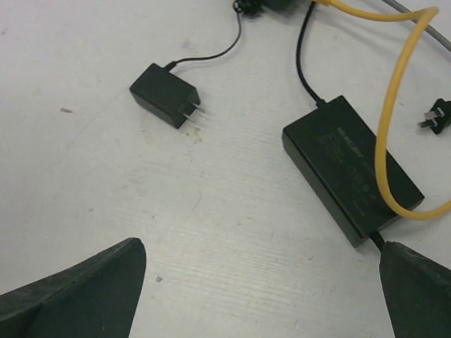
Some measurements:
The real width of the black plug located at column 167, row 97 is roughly 3.7 cm.
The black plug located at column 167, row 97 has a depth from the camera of 33.8 cm.
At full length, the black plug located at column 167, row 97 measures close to 5.3 cm.
